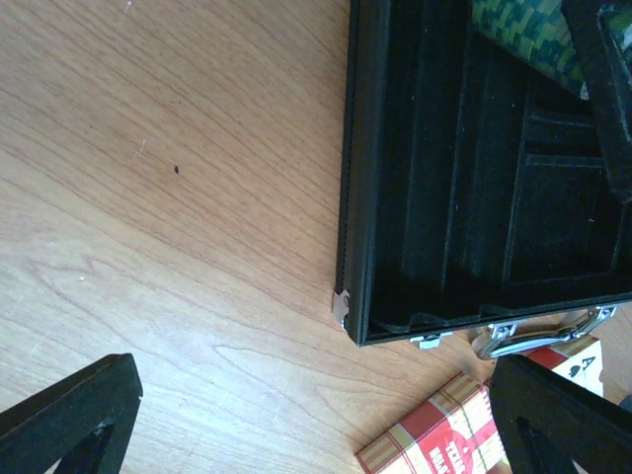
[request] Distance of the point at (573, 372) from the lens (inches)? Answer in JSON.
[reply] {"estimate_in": 11}
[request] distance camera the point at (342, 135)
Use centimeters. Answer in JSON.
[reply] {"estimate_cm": 19}
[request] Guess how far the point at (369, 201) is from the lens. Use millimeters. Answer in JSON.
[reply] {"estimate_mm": 164}
